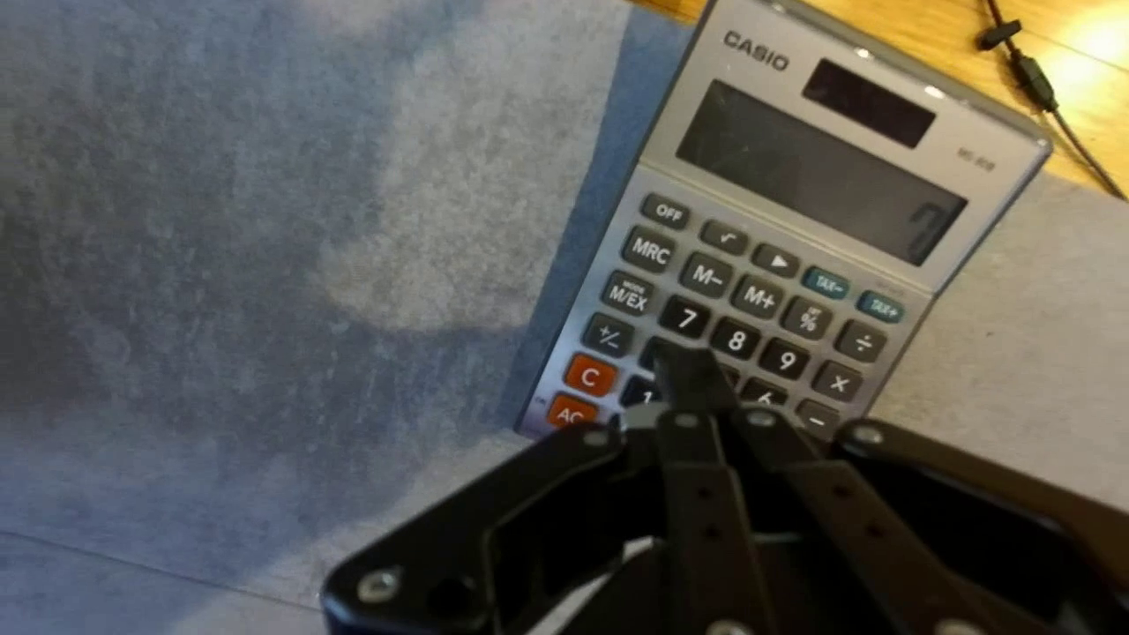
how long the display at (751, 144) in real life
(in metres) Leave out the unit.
0.082
